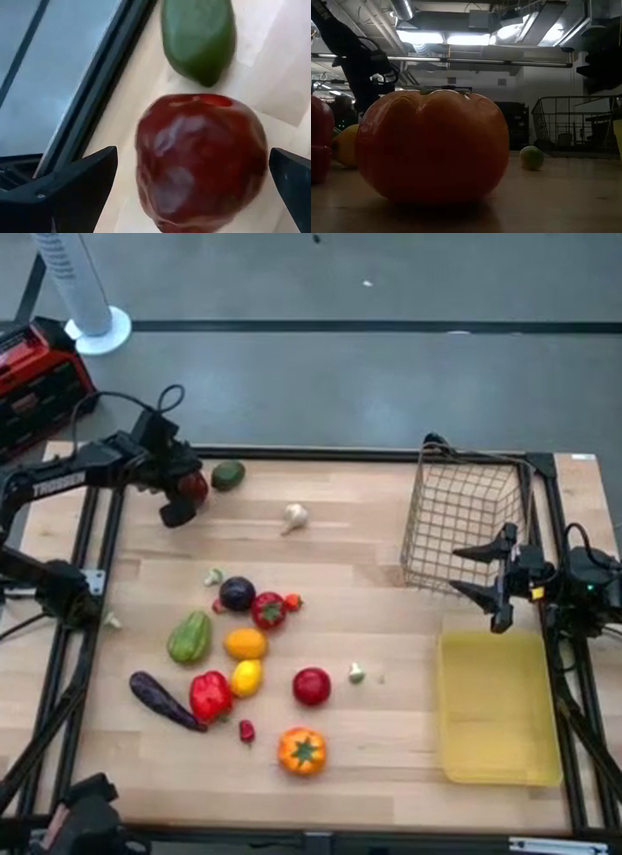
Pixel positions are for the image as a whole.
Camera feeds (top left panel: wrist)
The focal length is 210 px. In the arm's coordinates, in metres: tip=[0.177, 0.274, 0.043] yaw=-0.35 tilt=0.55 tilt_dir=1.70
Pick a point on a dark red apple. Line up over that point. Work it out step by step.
Dark red apple: at (198, 158)
Going straight down, the gripper lands at: (196, 155)
Offset right in the image ≈ 0.006 m
Offset up in the image ≈ -0.001 m
Image right, in the arm's axes = (cos(yaw), sin(yaw)) = (cos(-0.35), sin(-0.35)) = (0.939, -0.343)
Image up, in the arm's axes = (-sin(yaw), cos(yaw)) = (0.343, 0.939)
Move = offset right × image right + offset up × image up = 0.006 × (0.939, -0.343) + (-0.001) × (0.343, 0.939) = (0.005, -0.003) m
Target = tip + move = (0.177, 0.274) + (0.005, -0.003) = (0.182, 0.271) m
Length of the move = √(0.005² + (-0.003)²) = 0.006 m
Lined up to begin with (within 0.02 m)? 0.006 < 0.02, so yes
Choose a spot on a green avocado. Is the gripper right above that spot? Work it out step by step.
Green avocado: at (200, 35)
Going straight down, the gripper lands at: (196, 155)
Offset right in the image ≈ 0.002 m
Offset up in the image ≈ 0.070 m
Image right, in the arm's axes = (cos(yaw), sin(yaw)) = (cos(-0.35), sin(-0.35)) = (0.939, -0.343)
Image up, in the arm's axes = (-sin(yaw), cos(yaw)) = (0.343, 0.939)
Move = offset right × image right + offset up × image up = 0.002 × (0.939, -0.343) + 0.070 × (0.343, 0.939) = (0.026, 0.065) m
Target = tip + move = (0.177, 0.274) + (0.026, 0.065) = (0.203, 0.339) m
Length of the move = √(0.026² + 0.065²) = 0.070 m
Lined up (within 0.02 m)? 0.070 ≥ 0.02, so no
